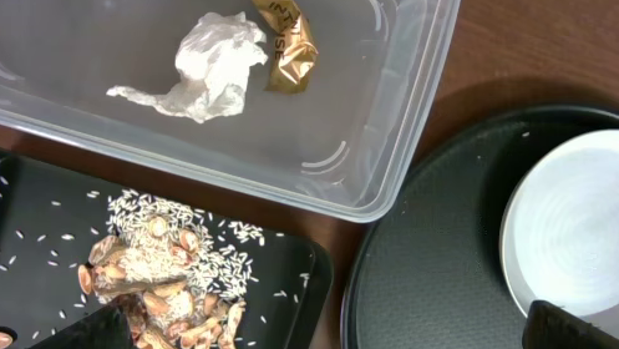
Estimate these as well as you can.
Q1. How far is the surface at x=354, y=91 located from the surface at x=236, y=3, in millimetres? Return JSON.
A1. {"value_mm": 114}

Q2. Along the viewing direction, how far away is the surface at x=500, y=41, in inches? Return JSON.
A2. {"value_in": 13.2}

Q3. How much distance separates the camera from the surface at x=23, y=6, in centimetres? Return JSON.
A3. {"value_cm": 30.7}

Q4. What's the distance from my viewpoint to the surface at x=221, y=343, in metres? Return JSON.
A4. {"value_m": 0.329}

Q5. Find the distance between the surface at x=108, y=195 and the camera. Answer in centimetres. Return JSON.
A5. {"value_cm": 31.8}

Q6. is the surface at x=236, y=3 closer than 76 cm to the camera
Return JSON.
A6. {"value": true}

